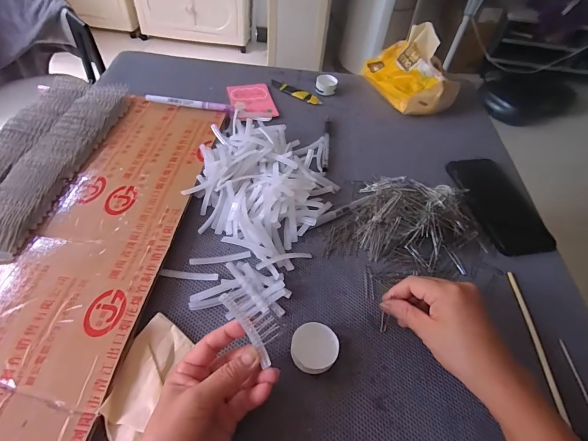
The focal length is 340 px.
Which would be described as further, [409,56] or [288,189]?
[409,56]

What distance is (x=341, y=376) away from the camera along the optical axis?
319mm

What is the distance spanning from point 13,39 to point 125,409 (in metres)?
1.264

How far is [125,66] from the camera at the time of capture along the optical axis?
0.628 meters

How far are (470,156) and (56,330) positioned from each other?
579mm

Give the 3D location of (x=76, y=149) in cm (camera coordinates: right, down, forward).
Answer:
(-29.0, -9.4, 45.5)

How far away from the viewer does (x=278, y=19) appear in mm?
1752

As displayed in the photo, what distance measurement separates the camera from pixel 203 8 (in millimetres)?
2077

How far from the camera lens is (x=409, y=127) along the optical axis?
57.4 centimetres

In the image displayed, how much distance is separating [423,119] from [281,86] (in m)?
0.256

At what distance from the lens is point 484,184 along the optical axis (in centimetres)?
51.7

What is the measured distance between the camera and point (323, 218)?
427 mm

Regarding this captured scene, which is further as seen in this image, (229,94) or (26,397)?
(229,94)

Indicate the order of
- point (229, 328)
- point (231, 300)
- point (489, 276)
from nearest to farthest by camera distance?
point (229, 328), point (231, 300), point (489, 276)

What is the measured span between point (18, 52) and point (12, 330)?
3.761 ft

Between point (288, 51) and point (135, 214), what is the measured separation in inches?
67.61

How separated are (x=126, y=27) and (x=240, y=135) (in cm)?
225.2

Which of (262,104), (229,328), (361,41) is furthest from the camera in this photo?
(361,41)

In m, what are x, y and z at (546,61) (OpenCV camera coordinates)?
(1.624, -1.020, 2.196)

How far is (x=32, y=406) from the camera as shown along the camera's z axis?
0.277 m

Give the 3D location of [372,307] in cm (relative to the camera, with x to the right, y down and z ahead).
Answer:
(8.4, 9.3, 36.5)

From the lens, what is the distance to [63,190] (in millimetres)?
414

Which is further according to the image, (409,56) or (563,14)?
(563,14)
